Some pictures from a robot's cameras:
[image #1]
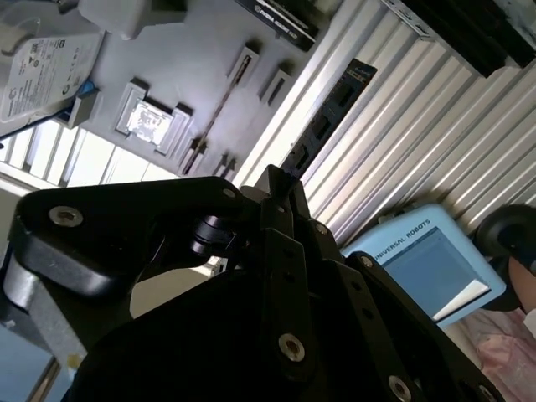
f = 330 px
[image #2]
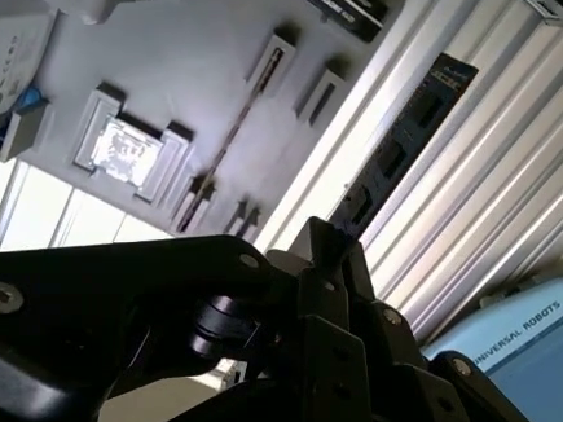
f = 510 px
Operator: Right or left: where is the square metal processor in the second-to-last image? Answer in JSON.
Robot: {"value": "left"}
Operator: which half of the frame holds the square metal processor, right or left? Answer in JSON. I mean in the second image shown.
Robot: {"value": "left"}
